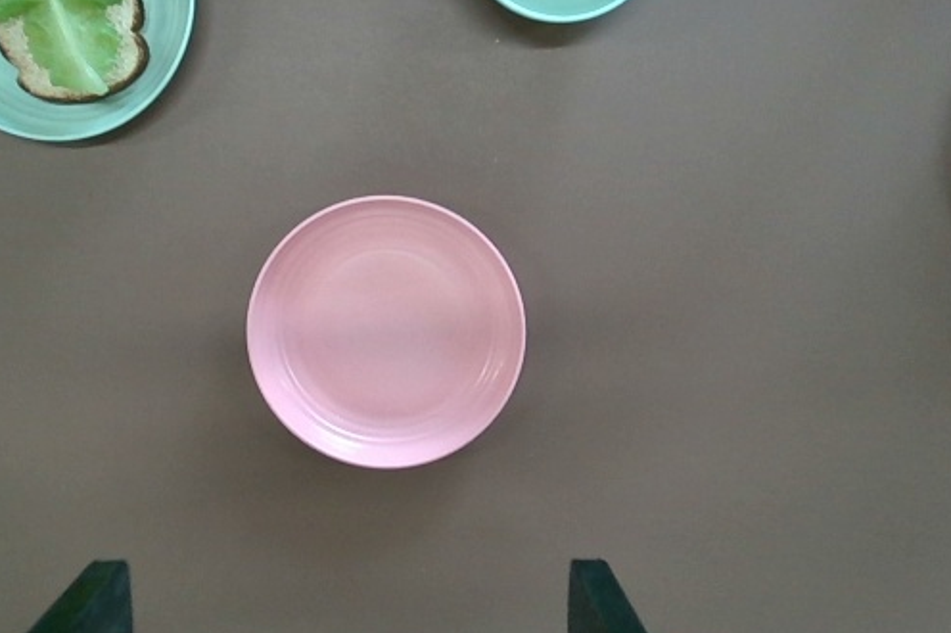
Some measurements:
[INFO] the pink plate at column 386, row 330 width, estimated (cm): 19.6
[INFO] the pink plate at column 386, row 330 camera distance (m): 0.551
